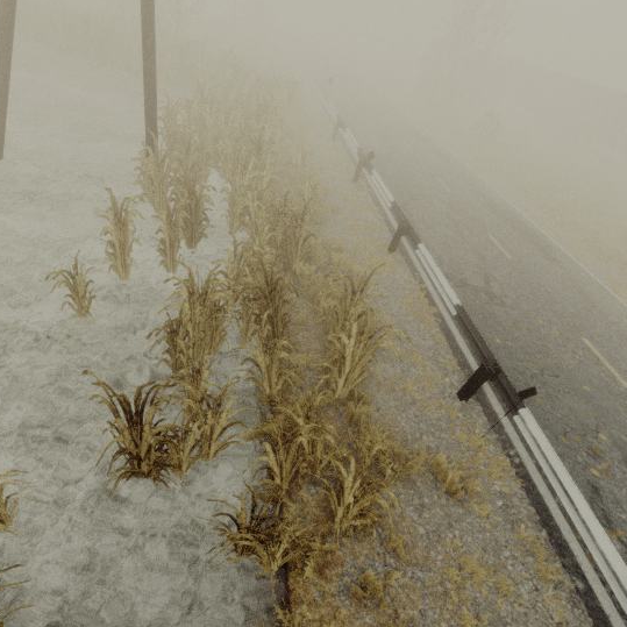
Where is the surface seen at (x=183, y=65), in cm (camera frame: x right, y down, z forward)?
(-631, -1188, 1830)

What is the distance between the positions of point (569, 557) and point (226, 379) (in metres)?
5.44

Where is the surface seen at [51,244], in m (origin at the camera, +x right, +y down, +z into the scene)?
(-5.41, -1.40, 7.58)

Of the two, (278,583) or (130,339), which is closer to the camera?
(278,583)

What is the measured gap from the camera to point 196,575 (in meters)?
3.99

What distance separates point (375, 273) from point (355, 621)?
7.22m

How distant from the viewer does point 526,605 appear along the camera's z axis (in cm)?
440

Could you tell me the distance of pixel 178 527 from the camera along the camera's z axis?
429cm

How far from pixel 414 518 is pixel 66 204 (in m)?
9.83

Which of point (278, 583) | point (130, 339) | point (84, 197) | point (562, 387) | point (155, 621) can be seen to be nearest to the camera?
point (155, 621)

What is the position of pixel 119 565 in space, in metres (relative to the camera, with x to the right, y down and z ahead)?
(-2.13, 2.76, 3.87)

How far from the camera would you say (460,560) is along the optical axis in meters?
4.53

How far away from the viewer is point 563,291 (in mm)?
11175

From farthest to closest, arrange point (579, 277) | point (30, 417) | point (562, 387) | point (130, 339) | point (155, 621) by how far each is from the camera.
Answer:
point (579, 277) → point (562, 387) → point (130, 339) → point (30, 417) → point (155, 621)

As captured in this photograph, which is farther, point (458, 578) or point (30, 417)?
point (30, 417)

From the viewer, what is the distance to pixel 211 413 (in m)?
4.28

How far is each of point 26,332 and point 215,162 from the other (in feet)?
25.8

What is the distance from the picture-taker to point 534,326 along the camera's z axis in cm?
912

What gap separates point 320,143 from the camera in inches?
680

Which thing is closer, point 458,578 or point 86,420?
point 458,578

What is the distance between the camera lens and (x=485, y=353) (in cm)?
675
